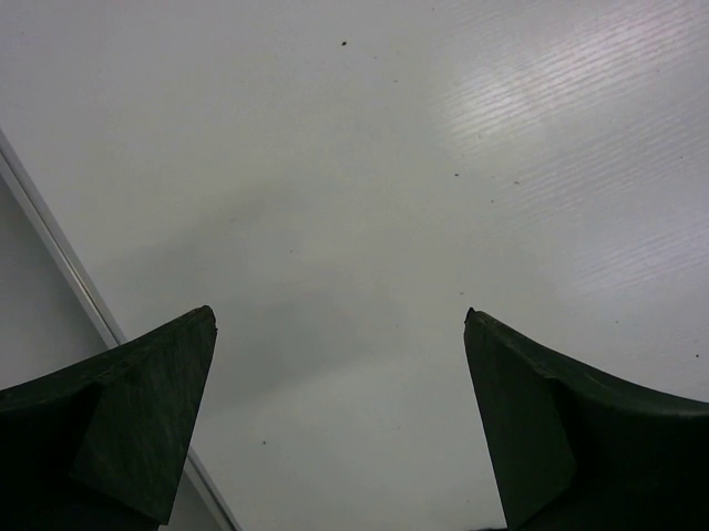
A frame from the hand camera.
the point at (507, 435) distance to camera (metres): 0.108
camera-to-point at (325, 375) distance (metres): 0.338
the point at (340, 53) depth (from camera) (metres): 0.281
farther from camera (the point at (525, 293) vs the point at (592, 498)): point at (525, 293)
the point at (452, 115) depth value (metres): 0.286
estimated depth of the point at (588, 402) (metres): 0.072
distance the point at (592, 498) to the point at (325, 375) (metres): 0.279
